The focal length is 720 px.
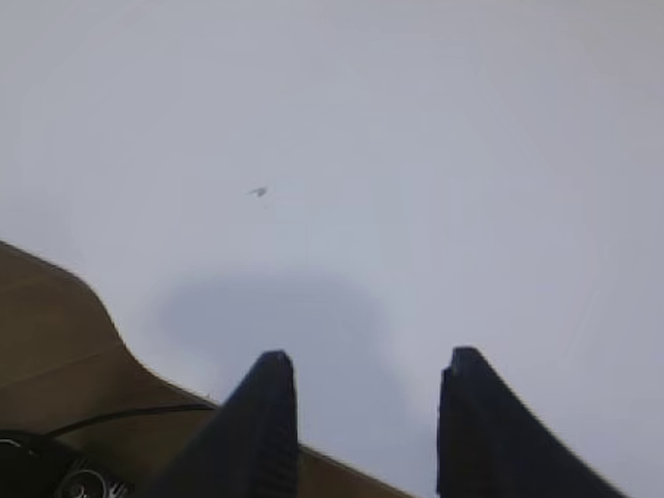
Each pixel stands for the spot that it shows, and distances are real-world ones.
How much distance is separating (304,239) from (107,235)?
3.55 inches

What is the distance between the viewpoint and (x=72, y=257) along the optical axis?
1.100 feet

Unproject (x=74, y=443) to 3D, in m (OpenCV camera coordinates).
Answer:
(-0.339, 0.255, 0.988)

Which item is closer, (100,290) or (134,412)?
(100,290)

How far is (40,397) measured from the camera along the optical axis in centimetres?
101.2

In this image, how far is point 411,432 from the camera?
12.03 inches

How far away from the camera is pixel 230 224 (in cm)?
34.1

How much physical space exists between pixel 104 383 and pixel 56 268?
72.6 centimetres

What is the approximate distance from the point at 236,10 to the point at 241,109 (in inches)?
2.51

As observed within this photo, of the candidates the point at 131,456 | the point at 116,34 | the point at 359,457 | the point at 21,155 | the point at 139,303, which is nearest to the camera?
the point at 359,457

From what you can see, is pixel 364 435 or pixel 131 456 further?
pixel 131 456

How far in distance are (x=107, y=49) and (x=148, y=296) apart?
141 mm

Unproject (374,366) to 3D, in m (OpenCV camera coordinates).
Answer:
(0.019, 0.052, 0.316)

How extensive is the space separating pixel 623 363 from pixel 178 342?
197 mm

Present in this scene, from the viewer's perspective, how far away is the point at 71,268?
333mm

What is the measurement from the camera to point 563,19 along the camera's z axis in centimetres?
39.3

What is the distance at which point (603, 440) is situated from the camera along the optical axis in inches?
11.99

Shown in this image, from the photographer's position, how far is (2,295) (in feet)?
3.502

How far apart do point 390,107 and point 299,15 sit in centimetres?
7.6

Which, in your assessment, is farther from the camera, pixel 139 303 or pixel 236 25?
pixel 236 25

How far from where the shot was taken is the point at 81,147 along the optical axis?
1.174 ft

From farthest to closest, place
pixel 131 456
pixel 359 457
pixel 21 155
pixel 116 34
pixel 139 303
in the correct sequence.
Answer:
pixel 131 456, pixel 116 34, pixel 21 155, pixel 139 303, pixel 359 457

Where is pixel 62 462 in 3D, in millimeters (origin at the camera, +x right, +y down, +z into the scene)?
(-324, 256, 904)
